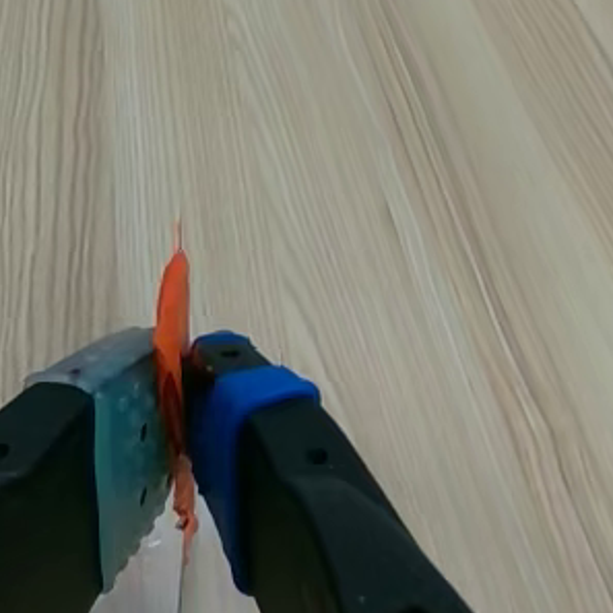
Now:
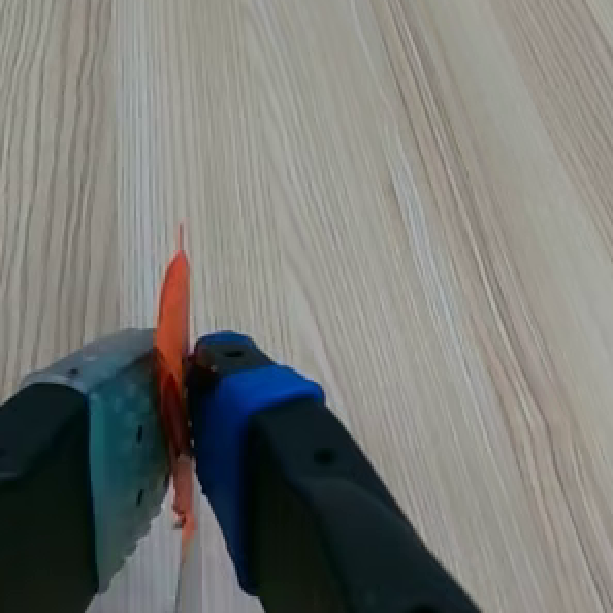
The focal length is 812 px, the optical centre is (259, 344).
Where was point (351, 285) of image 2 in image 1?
[350, 307]
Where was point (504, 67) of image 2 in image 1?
[495, 76]
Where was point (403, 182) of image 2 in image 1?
[398, 200]
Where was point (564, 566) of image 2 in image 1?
[575, 573]
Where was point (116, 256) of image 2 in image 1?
[118, 296]
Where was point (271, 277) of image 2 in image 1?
[270, 305]
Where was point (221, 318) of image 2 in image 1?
hidden
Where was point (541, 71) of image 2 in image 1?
[533, 77]
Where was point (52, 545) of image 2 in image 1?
on the gripper
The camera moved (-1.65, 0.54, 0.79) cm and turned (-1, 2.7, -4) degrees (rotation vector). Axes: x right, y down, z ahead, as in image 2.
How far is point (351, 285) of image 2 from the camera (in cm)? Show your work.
In image 1: (350, 307)
Lens distortion: small
Corrected for the turn = (350, 307) rotated by (1, -2.7, 4) degrees = (314, 298)
Shift in x = 314 − 351 = -37 px
Pixels from centre = 314 − 259 = 55 px
Depth = (focal length × move right − pixels from centre × move ahead) / shift = (812 × (-1.65) − 55 × 0.79) / (-37) = (-1339.8 − 43.45) / (-37) = -1383.25 / (-37) = 37.4 cm
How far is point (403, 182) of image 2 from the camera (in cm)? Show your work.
In image 1: (398, 200)
Lens distortion: small
Corrected for the turn = (398, 200) rotated by (1, -2.7, 4) degrees = (369, 195)
Shift in x = 369 − 403 = -34 px
Pixels from centre = 369 − 259 = 110 px
Depth = (focal length × move right − pixels from centre × move ahead) / shift = (812 × (-1.65) − 110 × 0.79) / (-34) = (-1339.8 − 86.9) / (-34) = -1426.7 / (-34) = 42.0 cm
